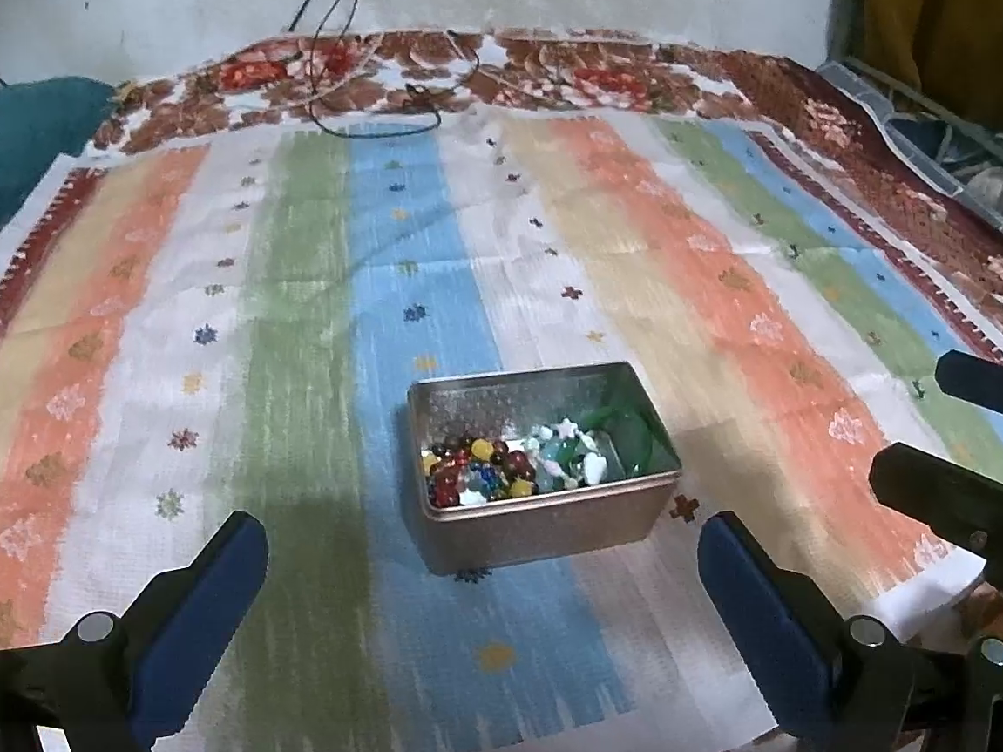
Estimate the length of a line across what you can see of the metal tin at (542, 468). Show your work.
Physical span ≈ 11.3 cm
Opposite edges: (532, 370), (552, 555)
Span in pixels = √((552 − 532)² + (555 − 370)²) = 186 px
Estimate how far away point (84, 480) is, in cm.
30.4
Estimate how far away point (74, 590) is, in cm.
24.5
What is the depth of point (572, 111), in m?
0.83
